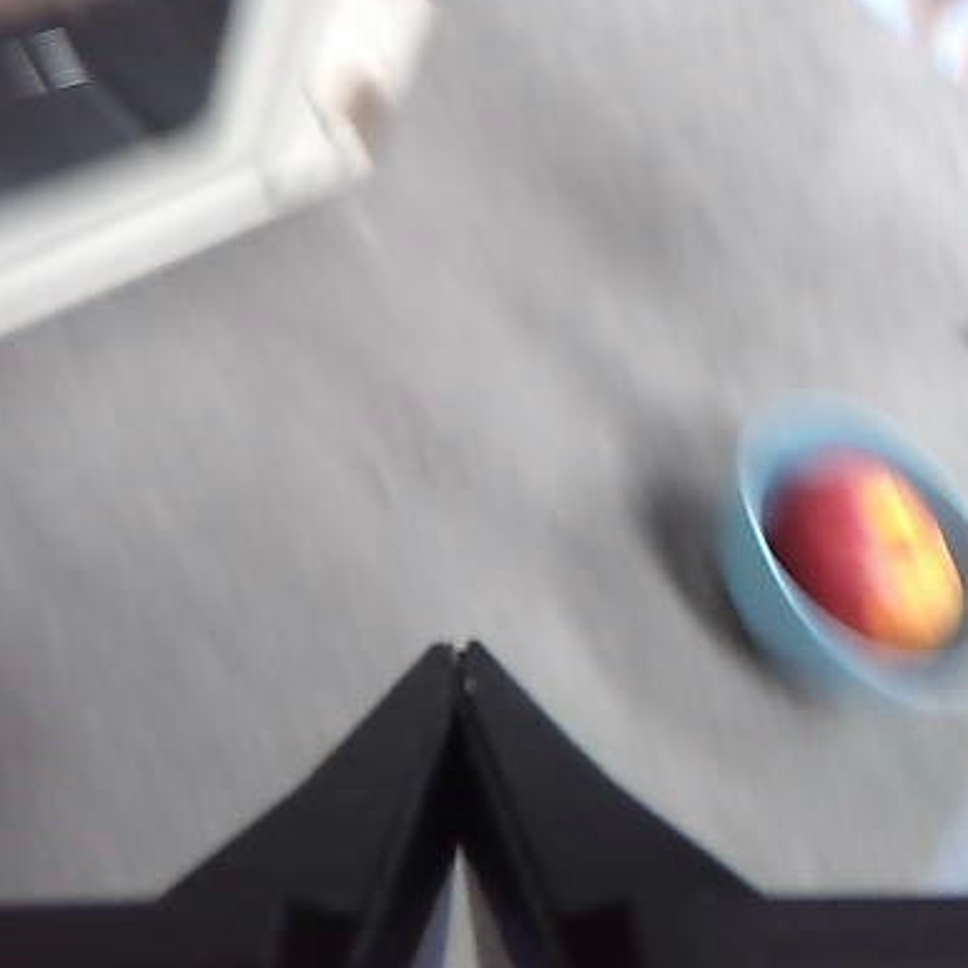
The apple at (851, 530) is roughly 2.4 in across.
